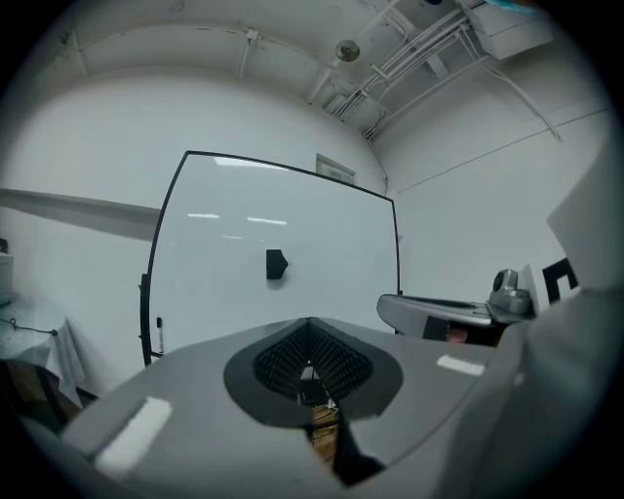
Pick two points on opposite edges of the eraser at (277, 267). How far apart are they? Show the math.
True size ≈ 10.7 cm
Opposite edges: (277, 249), (277, 279)
Size in pixels = 279 - 249 = 30 px
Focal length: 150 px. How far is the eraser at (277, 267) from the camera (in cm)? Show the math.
Distance = focal length · true size / size in pixels = 150 · 10.7 / 30 = 53.5 cm
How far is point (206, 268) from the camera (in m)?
0.469
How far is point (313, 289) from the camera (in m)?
0.592
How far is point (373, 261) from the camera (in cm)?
73.6
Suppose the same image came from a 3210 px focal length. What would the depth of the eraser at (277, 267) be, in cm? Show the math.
Distance = focal length · true size / size in pixels = 3210 · 10.7 / 30 = 1144.9 cm
